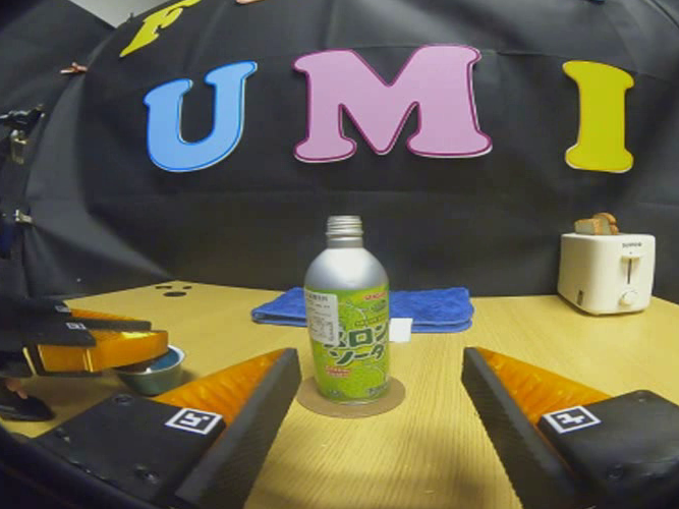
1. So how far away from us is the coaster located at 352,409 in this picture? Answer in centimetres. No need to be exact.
Measured from the camera, the coaster located at 352,409 is 26 centimetres away.
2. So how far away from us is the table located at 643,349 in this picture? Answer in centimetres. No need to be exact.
Measured from the camera, the table located at 643,349 is 24 centimetres away.
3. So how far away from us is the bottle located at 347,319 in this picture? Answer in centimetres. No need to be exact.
Measured from the camera, the bottle located at 347,319 is 24 centimetres away.
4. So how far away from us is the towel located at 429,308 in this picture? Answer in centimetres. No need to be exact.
Measured from the camera, the towel located at 429,308 is 49 centimetres away.
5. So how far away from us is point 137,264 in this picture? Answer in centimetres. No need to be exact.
Measured from the camera, point 137,264 is 74 centimetres away.
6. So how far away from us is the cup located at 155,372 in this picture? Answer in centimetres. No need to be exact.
Measured from the camera, the cup located at 155,372 is 24 centimetres away.
